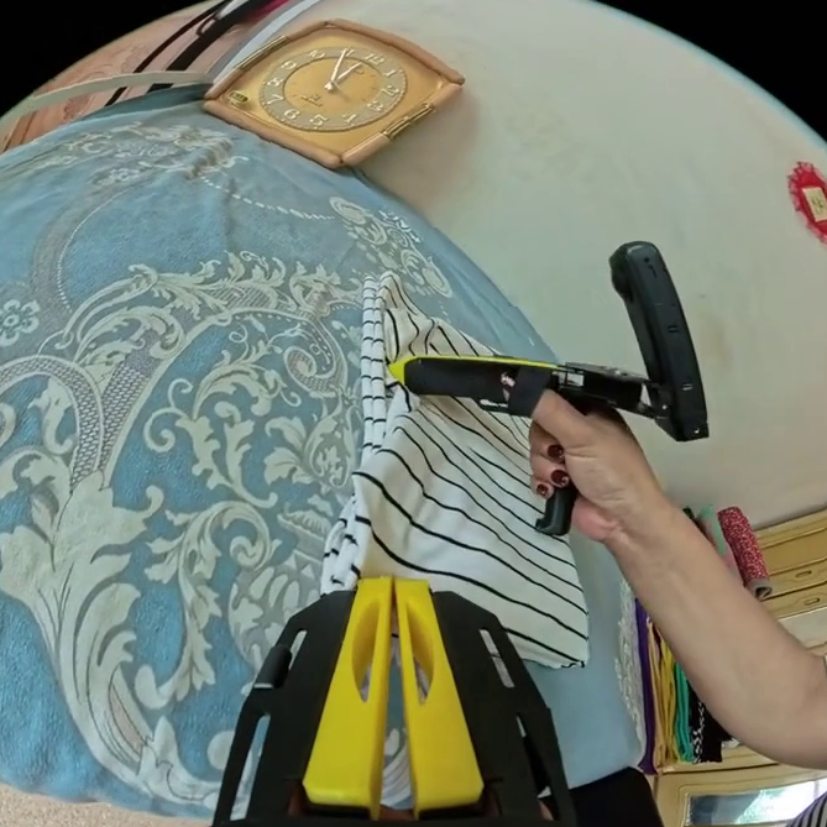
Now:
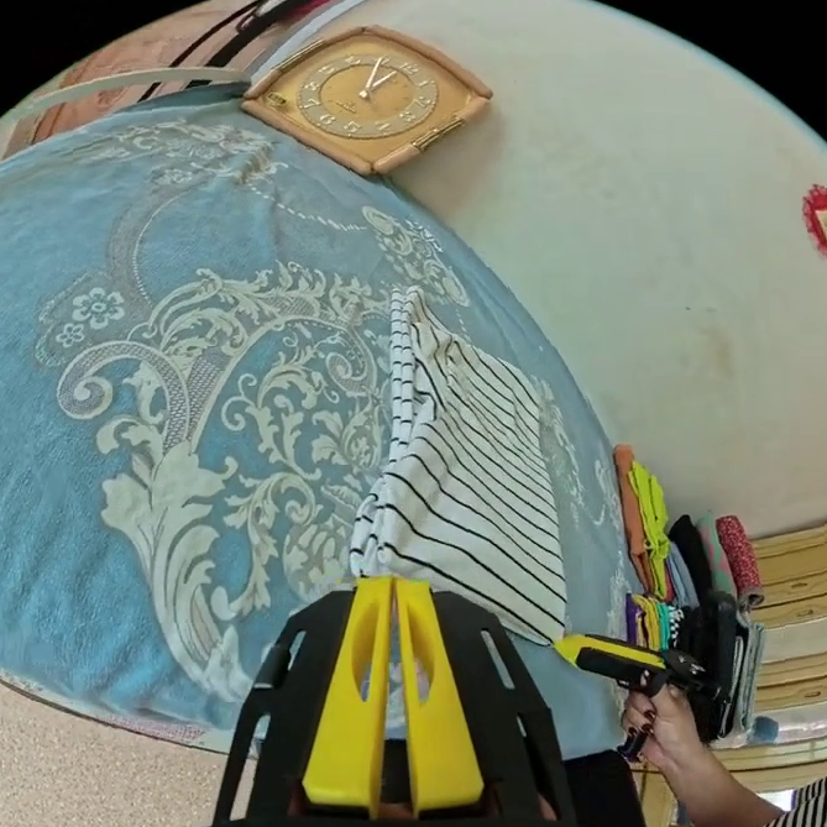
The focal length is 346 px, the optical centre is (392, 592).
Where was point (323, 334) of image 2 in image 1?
[280, 327]
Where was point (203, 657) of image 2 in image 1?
[132, 757]
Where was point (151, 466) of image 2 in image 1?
[54, 510]
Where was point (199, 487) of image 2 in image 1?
[113, 532]
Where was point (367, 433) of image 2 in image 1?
[338, 441]
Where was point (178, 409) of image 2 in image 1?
[90, 432]
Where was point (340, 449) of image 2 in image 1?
[303, 463]
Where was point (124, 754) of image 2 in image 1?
hidden
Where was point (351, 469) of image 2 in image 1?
[318, 487]
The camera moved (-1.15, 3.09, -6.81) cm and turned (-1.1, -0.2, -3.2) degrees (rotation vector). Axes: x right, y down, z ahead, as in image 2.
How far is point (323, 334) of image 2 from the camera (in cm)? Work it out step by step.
In image 1: (280, 327)
Lens distortion: too large to triangulate
Depth ~ 32.3 cm
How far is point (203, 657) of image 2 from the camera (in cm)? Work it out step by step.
In image 1: (132, 757)
Lens distortion: too large to triangulate
Depth ~ 20.2 cm
